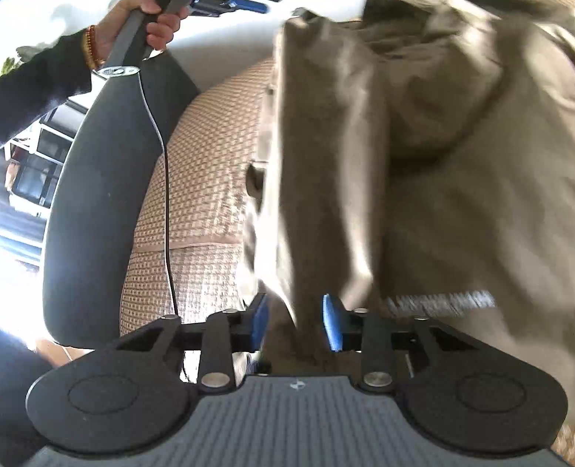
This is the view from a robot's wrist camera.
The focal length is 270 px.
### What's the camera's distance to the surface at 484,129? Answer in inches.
7.7 in or so.

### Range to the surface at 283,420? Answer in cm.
The surface at 283,420 sits about 4.5 cm away.

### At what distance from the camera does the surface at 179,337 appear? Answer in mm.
I'd say 80 mm.

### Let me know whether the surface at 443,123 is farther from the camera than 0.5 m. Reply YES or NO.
NO

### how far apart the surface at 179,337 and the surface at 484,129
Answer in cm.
Just about 28.1 cm.

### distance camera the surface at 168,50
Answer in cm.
Roughly 70.0 cm.

